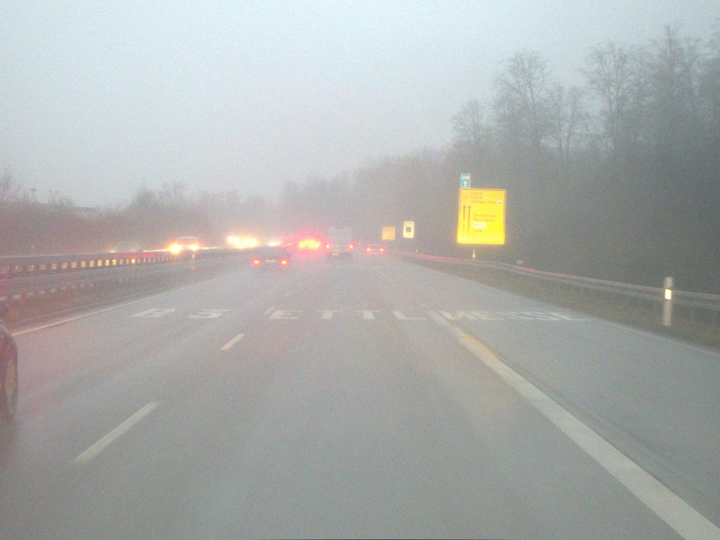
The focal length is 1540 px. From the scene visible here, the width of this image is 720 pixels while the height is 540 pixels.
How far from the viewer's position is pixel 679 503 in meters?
8.89

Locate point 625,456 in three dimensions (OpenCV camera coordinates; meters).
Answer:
(1.88, 1.31, 10.89)

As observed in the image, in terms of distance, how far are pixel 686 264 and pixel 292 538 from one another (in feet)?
74.6

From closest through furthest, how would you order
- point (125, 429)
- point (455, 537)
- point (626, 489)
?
point (455, 537), point (626, 489), point (125, 429)

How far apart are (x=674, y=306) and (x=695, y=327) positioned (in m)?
0.58

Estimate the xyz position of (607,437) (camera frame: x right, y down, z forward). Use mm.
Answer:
(1935, 1300, 12037)

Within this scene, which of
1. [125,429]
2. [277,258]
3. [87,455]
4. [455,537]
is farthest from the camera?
[277,258]

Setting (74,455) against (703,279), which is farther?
(703,279)

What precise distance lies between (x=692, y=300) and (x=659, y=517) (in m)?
21.7

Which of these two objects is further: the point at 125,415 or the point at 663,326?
the point at 663,326

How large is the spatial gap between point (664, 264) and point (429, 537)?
2260 centimetres

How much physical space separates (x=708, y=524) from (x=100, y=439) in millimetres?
5154

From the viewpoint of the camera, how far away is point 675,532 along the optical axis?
840 cm

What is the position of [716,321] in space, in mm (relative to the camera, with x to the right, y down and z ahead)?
(6860, 992, 29606)

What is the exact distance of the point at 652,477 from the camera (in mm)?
9997

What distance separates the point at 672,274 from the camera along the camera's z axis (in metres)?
29.7

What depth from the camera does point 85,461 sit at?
10941 mm

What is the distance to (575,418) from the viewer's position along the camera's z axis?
13.4 m

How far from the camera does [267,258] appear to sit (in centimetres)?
6887

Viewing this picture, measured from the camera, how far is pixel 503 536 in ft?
26.4

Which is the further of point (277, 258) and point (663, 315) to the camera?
point (277, 258)

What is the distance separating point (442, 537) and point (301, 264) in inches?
2396

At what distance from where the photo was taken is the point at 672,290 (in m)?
29.7
